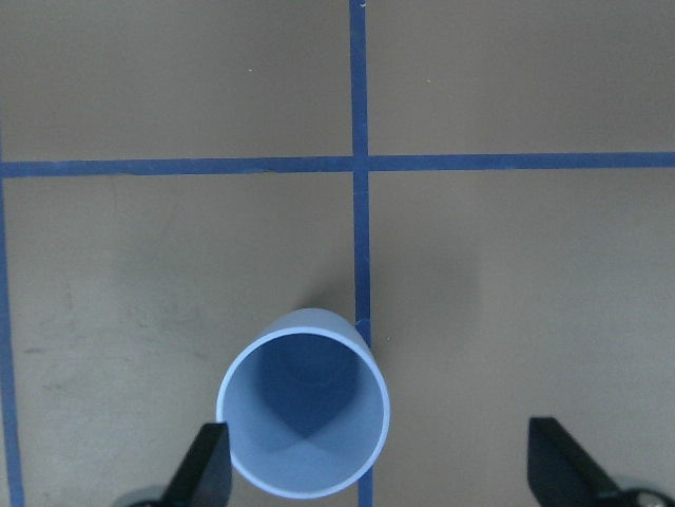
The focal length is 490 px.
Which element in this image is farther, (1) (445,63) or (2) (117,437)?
(2) (117,437)

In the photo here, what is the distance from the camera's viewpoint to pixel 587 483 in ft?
0.361

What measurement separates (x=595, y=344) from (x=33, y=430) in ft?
1.252

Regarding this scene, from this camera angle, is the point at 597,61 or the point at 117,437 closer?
the point at 597,61

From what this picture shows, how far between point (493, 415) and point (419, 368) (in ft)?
0.197

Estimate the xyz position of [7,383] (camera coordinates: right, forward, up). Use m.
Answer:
(-0.221, 0.326, -0.086)

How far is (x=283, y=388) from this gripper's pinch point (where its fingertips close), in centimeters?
14.8

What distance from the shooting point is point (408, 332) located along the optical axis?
0.324 meters

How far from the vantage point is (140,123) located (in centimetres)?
30.9

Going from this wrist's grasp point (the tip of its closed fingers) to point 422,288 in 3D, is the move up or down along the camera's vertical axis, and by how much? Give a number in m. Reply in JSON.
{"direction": "up", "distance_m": 0.036}

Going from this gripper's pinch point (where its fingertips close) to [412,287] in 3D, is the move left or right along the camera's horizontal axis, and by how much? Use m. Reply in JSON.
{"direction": "right", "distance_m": 0.036}

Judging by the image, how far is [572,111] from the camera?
1.016 feet

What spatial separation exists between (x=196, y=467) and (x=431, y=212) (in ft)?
0.761

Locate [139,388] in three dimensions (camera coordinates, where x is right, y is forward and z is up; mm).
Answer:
(-133, 327, -89)

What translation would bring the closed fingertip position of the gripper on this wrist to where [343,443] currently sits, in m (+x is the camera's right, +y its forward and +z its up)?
(-0.010, 0.095, -0.040)

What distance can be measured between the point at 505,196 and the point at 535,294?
6.7cm

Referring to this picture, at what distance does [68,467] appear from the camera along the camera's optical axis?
1.088 ft

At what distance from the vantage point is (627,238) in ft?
1.044

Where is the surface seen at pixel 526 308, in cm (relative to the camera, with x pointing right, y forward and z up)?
(12.4, 32.3, -3.5)

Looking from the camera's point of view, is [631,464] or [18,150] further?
[631,464]

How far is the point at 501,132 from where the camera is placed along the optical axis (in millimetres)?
311

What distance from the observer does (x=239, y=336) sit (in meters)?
0.324

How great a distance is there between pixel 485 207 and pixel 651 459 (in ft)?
0.686

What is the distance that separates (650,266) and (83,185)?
1.217 ft

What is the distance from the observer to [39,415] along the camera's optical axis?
0.328 meters
